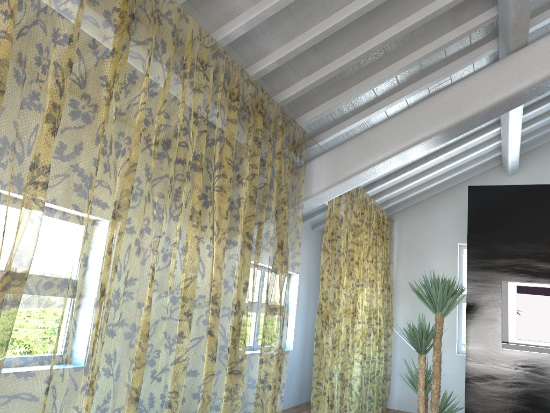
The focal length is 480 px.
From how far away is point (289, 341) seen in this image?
8.60m

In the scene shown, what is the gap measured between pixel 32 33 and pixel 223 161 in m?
5.37

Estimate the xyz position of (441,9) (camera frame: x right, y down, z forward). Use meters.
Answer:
(1.12, -1.31, 3.19)

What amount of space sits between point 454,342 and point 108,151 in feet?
16.7

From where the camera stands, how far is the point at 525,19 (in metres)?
3.24

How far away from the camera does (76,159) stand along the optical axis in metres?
6.89

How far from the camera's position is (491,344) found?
15.0ft

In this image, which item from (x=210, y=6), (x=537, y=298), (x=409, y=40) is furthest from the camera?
(x=537, y=298)

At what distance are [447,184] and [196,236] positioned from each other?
679cm

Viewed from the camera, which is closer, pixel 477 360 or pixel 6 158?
pixel 477 360

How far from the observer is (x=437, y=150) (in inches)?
216

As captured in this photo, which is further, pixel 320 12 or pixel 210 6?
pixel 320 12

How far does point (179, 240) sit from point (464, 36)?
14.4ft

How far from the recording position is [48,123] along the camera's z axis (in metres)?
10.7

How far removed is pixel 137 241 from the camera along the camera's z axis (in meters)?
6.30

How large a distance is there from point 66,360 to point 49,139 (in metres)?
7.08

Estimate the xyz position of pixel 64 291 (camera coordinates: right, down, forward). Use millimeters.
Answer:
(-2794, 1128, 6314)

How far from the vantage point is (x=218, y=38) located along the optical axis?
2787mm

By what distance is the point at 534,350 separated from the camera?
173 inches

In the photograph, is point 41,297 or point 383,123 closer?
point 383,123

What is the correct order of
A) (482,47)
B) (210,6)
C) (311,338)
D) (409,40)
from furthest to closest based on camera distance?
(311,338), (482,47), (409,40), (210,6)

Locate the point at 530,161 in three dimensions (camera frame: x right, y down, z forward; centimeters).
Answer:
(341, -60, 636)

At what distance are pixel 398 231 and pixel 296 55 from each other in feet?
14.2
